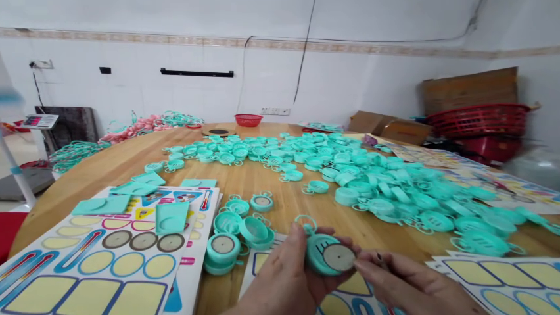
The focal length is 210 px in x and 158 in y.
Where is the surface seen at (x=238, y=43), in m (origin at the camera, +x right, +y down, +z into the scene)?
(-0.285, -1.087, 1.324)

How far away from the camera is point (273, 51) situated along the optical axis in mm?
1410

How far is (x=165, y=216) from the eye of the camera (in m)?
0.333

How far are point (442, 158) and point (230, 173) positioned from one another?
85.4 cm

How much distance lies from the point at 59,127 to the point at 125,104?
711 millimetres

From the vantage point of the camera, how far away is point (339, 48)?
59.57 inches

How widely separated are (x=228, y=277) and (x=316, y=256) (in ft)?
0.451

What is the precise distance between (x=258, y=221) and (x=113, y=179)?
39.3 cm

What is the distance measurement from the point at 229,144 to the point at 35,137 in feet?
6.611

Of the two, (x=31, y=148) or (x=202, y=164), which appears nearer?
(x=202, y=164)

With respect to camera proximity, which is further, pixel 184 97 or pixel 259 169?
pixel 184 97

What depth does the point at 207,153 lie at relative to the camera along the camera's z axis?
25.21 inches

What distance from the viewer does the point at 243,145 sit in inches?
27.94

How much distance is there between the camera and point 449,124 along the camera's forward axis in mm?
1790

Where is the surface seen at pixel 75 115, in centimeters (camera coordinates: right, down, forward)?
(-167.3, -43.9, 135.7)

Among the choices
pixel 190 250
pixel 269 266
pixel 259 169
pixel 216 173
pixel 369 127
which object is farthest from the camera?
pixel 369 127

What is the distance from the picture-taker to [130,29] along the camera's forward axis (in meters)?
1.089

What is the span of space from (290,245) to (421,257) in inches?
10.72

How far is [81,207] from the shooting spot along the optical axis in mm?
314

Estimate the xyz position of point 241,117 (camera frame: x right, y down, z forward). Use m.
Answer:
(-0.213, -0.294, 1.100)

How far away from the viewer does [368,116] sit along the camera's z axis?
180.9 cm

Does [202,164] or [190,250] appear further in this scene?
[202,164]

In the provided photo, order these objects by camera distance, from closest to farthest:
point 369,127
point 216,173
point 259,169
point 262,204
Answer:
point 262,204 < point 216,173 < point 259,169 < point 369,127
